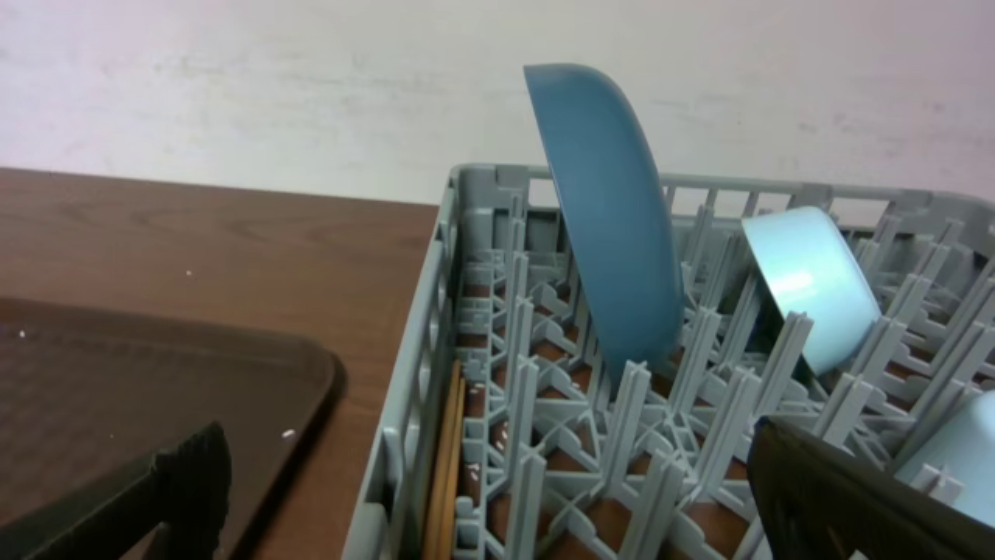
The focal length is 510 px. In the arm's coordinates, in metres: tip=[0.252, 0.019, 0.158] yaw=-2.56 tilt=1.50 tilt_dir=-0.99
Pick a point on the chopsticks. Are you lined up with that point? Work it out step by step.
Chopsticks: pixel (451, 451)
Spot straight below the gripper: below the picture
Error right in the picture ≈ -0.019 m
Error up in the picture ≈ 0.125 m
Picture right, in the arm's axes = (cos(yaw), sin(yaw)) = (cos(-2.56), sin(-2.56)) = (-0.836, -0.549)
Picture up, in the arm's axes = (-sin(yaw), cos(yaw)) = (0.549, -0.836)
Move = error right × picture right + error up × picture up = -0.019 × (-0.836, -0.549) + 0.125 × (0.549, -0.836) = (0.085, -0.094) m
Target = tip + move = (0.252, 0.019) + (0.085, -0.094) = (0.337, -0.075) m
Distance to move = √(0.085² + (-0.094)²) = 0.127 m
Lined up (within 0.02 m)? 0.127 ≥ 0.02, so no
